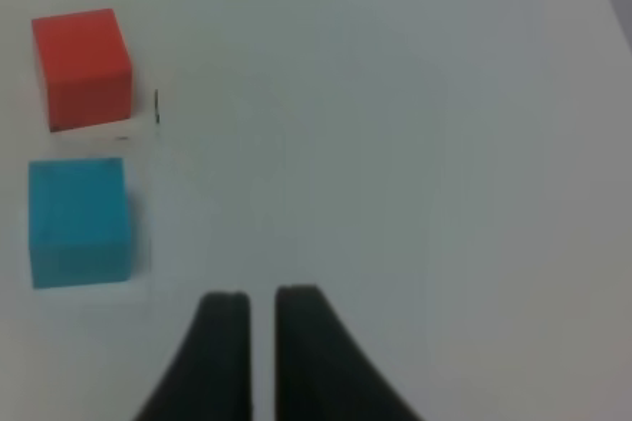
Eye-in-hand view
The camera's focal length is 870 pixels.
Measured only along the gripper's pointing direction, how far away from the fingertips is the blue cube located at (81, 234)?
21.1 centimetres
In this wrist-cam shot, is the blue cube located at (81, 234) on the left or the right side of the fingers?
left
